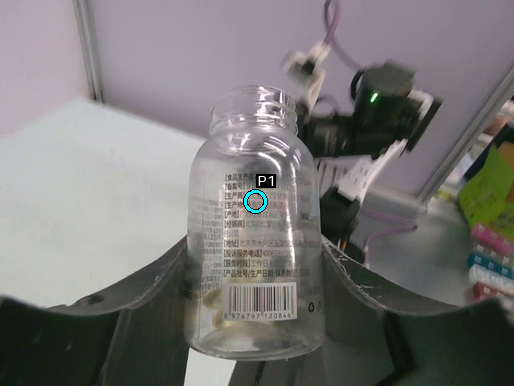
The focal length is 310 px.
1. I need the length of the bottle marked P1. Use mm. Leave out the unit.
96
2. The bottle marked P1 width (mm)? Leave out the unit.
50
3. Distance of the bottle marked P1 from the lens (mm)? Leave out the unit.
105
